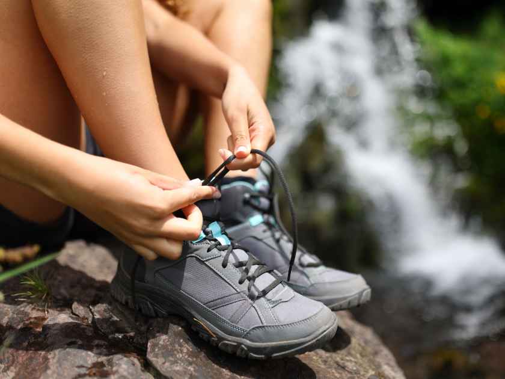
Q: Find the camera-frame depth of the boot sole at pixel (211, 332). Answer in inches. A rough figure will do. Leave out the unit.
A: 34
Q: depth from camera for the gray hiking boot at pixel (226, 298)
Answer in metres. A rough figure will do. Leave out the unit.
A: 0.87
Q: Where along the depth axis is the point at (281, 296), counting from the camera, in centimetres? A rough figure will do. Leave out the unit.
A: 88
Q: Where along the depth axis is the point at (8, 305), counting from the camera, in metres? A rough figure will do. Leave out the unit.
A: 0.95
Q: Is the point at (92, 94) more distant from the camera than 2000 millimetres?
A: no
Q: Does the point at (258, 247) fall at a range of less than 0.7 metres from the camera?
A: no
